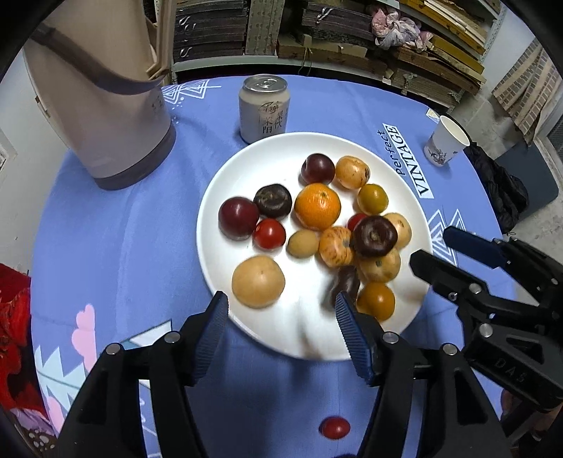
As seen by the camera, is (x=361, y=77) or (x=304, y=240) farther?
(x=361, y=77)

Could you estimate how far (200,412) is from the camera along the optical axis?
0.152m

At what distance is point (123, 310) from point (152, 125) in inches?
8.76

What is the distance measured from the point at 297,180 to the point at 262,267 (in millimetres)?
127

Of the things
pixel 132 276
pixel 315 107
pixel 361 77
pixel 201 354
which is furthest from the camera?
pixel 361 77

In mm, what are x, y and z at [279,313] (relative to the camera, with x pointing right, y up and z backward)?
(-3, -68, -192)

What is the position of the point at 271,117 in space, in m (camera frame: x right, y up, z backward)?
(-0.013, 0.148, -0.233)

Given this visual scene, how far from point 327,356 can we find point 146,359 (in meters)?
0.139

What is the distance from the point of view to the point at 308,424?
0.158 meters

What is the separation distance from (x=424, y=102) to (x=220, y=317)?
1.597m

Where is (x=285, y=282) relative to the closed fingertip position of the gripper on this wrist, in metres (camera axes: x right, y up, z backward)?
(0.003, -0.006, -0.076)

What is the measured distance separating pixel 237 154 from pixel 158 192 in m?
0.113

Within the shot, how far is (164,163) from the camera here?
258mm

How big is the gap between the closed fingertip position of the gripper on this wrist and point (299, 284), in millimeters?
79

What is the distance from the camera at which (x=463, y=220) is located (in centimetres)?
27.9

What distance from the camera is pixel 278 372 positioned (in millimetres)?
178

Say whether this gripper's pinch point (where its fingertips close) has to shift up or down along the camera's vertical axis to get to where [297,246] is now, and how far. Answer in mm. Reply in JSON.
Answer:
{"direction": "up", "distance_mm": 28}

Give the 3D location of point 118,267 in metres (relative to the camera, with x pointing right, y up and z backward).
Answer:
(-0.190, -0.032, -0.196)

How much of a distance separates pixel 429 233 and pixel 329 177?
0.137 m

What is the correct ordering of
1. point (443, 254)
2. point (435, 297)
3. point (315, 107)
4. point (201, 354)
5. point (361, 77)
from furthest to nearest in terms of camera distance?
point (361, 77) → point (315, 107) → point (443, 254) → point (435, 297) → point (201, 354)

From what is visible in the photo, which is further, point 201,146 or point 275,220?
point 201,146

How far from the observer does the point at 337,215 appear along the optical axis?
0.210 metres

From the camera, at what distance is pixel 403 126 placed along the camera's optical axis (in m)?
0.350

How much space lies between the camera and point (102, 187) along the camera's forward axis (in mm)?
229

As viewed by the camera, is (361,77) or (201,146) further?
(361,77)

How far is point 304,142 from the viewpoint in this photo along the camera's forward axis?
0.254 meters

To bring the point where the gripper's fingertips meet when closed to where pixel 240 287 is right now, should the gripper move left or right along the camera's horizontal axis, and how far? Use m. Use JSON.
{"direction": "left", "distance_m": 0.035}
